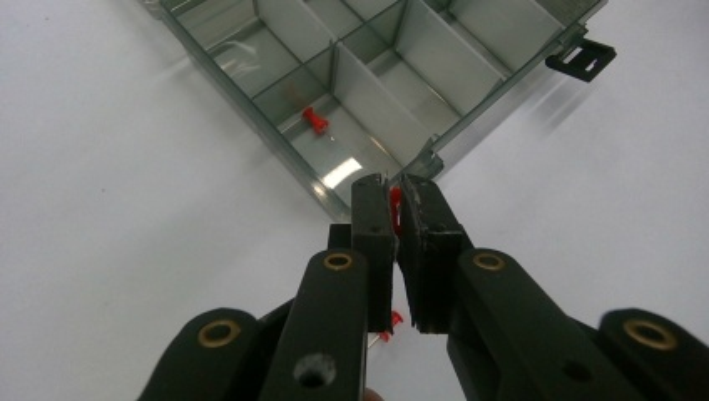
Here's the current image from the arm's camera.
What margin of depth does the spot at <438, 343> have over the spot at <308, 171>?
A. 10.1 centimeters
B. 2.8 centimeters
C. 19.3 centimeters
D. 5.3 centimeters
B. 2.8 centimeters
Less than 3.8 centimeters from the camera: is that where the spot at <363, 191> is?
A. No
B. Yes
A. No
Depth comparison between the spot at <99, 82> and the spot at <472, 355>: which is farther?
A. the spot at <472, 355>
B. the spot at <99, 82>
B. the spot at <99, 82>
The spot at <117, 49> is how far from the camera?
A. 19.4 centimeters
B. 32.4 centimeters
A. 19.4 centimeters
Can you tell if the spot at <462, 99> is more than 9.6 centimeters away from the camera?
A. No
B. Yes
B. Yes
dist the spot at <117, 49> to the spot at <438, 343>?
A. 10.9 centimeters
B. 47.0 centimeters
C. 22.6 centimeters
C. 22.6 centimeters
